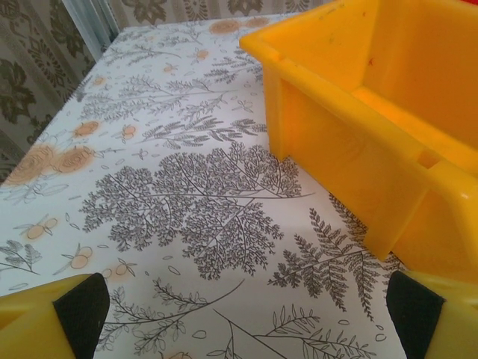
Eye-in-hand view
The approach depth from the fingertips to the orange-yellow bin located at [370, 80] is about 18.2 cm.
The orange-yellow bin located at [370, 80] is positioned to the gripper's right.
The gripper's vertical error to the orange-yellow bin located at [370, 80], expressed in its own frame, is 4.1 cm up.
